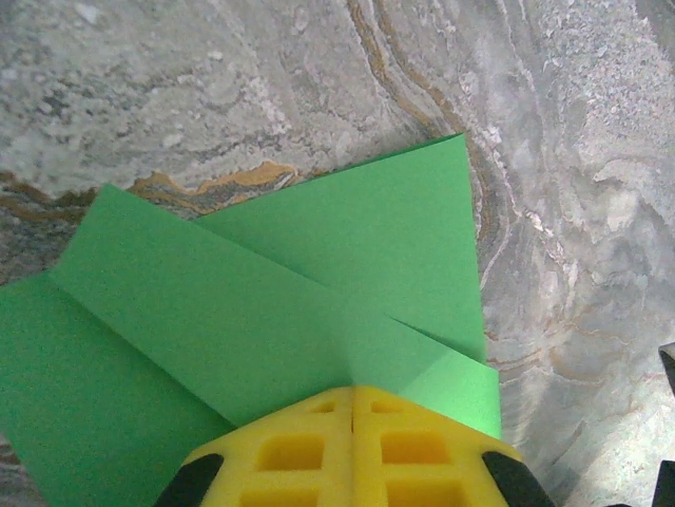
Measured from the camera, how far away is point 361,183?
83 mm

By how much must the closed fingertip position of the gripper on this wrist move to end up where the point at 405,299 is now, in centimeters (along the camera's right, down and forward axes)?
(1.3, -2.5, 0.2)

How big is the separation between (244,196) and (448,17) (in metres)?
0.062

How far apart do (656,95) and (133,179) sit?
0.182 metres

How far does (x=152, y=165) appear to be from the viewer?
6.4cm

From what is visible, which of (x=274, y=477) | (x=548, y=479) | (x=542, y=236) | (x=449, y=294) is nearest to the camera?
(x=274, y=477)

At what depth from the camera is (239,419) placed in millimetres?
76

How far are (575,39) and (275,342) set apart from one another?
0.121 m

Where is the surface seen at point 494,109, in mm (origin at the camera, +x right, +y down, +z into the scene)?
(39, -37, 105)

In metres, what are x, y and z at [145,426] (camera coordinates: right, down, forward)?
(-0.033, 0.028, 0.068)

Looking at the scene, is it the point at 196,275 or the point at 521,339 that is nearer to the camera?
the point at 196,275

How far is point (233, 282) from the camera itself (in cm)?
7.0

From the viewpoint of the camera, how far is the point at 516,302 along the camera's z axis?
12.5 cm

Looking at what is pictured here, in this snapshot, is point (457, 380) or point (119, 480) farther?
point (457, 380)

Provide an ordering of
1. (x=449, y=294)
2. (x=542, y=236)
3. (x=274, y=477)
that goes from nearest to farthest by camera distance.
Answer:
(x=274, y=477), (x=449, y=294), (x=542, y=236)

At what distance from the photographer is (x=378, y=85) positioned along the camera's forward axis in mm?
84

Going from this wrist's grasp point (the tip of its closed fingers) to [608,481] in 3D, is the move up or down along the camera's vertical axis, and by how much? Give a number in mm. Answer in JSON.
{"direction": "down", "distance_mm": 72}

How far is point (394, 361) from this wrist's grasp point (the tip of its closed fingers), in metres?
0.015

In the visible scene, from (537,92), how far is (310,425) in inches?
4.10

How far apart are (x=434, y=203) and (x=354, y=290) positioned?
0.027 m

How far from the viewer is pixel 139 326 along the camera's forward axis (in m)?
0.062

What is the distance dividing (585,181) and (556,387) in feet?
0.242

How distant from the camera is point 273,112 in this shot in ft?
0.240

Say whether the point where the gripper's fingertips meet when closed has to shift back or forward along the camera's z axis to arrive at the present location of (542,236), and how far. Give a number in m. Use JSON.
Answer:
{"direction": "forward", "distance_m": 0.034}

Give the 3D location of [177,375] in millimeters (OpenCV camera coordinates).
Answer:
(-27, 20, 68)

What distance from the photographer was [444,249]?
0.099 m

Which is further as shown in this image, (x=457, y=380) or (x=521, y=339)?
(x=521, y=339)
